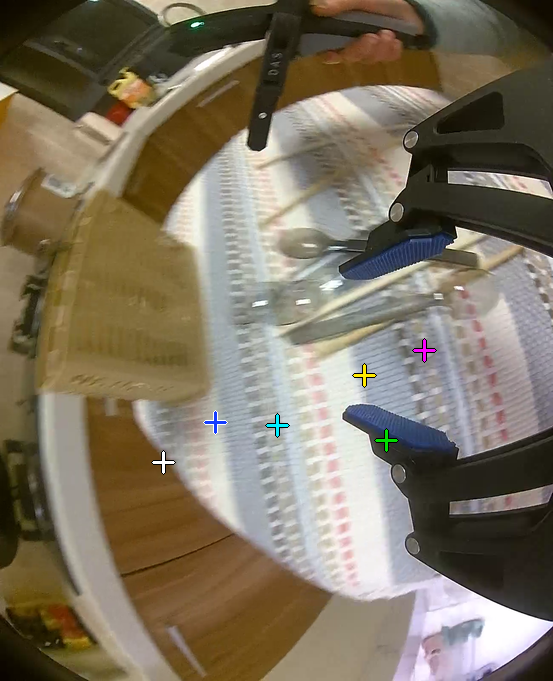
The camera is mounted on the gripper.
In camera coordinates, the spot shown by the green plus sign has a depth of 8.3 cm.
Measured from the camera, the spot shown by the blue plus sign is 22.5 cm away.
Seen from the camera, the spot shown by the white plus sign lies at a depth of 34.2 cm.
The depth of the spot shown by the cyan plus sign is 19.7 cm.
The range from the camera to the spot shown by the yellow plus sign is 17.5 cm.
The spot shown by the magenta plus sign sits 15.9 cm from the camera.
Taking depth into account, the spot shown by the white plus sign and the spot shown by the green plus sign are 37.1 cm apart.
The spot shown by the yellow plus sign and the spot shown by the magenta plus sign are 4.6 cm apart.
